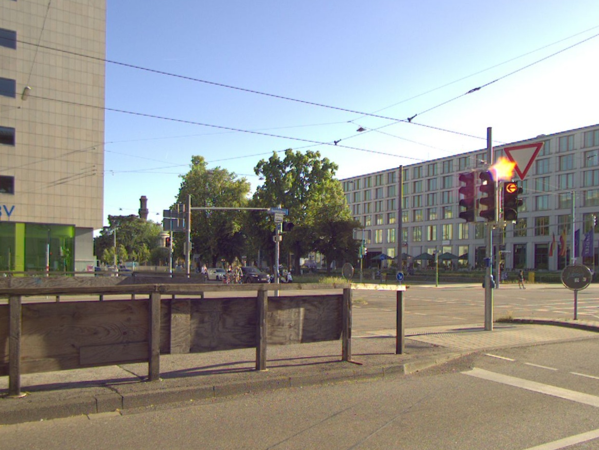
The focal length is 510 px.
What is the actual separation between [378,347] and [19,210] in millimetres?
34135

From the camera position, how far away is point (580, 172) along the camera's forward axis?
8387 cm

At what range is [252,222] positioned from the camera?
70446 millimetres

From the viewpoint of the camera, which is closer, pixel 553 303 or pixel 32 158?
pixel 553 303

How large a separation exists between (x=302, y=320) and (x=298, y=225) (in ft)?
184

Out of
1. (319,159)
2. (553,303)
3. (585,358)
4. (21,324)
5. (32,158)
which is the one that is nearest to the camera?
(21,324)

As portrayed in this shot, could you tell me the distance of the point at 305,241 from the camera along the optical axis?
62475 millimetres

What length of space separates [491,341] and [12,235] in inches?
1181

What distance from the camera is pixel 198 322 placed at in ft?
19.6

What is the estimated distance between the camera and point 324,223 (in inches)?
2347

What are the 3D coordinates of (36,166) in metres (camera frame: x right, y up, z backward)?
(-19.10, 4.07, -35.73)

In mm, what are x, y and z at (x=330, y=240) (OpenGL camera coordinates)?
(3586, -1842, -61188)

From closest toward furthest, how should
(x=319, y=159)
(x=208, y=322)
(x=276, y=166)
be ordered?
(x=208, y=322)
(x=276, y=166)
(x=319, y=159)

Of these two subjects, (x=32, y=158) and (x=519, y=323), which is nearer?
(x=519, y=323)

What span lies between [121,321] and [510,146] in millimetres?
9361

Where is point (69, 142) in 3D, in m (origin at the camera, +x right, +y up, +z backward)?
(-17.19, 5.93, -37.16)

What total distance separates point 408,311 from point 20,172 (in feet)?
101

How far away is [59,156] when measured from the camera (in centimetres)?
3670

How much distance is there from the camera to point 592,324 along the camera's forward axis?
1232cm

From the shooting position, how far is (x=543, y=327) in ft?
38.6

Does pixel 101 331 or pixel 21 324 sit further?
pixel 101 331

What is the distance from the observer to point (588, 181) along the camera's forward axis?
82887 millimetres

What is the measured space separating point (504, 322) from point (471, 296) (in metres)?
11.8
